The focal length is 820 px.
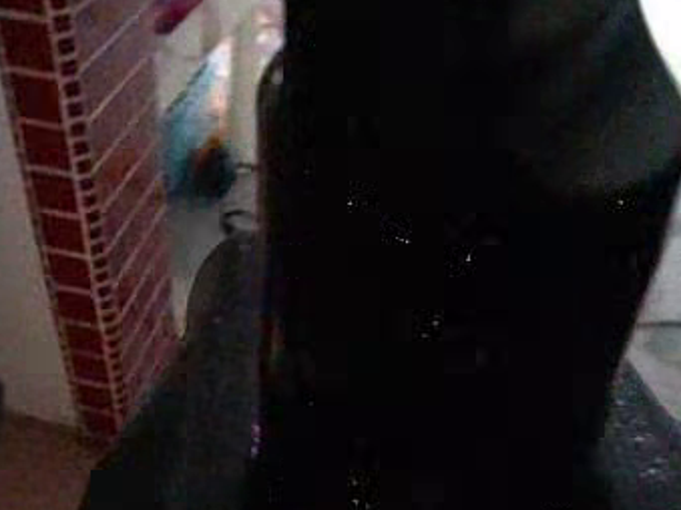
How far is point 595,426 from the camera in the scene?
0.207 ft

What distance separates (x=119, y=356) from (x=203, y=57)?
1.200ft

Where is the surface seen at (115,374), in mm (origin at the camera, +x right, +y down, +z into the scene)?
(-230, 122, 837)

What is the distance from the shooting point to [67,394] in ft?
2.93

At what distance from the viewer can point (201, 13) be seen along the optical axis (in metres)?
0.95

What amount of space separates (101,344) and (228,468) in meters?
0.78

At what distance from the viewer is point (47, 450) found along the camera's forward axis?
0.91 metres

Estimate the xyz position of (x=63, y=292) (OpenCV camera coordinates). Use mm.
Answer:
(-262, 35, 772)

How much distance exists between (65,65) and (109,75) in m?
0.06

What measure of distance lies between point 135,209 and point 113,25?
7.66 inches

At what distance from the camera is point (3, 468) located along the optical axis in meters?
0.89

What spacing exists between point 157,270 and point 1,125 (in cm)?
27.3

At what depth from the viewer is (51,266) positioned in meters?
0.75

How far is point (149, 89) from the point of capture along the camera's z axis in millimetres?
752

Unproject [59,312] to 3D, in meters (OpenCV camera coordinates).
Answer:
(-0.273, 0.055, 0.793)

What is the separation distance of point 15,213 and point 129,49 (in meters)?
0.18

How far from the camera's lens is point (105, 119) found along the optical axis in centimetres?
66.9

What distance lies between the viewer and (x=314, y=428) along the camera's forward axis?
0.199ft
